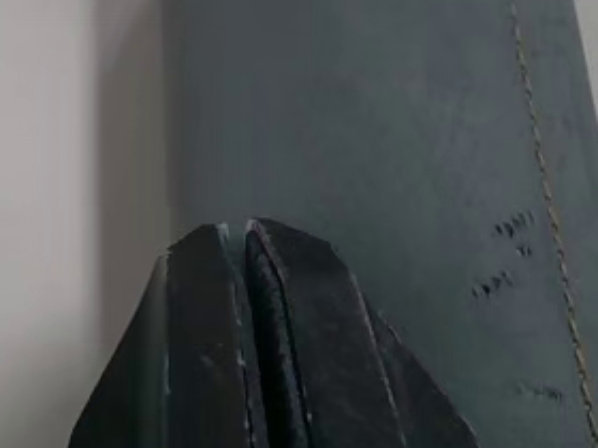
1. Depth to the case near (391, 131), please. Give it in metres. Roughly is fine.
Around 0.10 m.
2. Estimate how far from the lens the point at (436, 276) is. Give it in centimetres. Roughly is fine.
Somewhere near 10 cm.
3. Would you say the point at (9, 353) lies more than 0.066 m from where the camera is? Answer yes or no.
yes
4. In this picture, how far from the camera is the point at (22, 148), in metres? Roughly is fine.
0.13 m or so.
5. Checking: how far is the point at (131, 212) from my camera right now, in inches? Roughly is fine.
Approximately 5 in.
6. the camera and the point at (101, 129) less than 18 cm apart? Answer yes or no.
yes
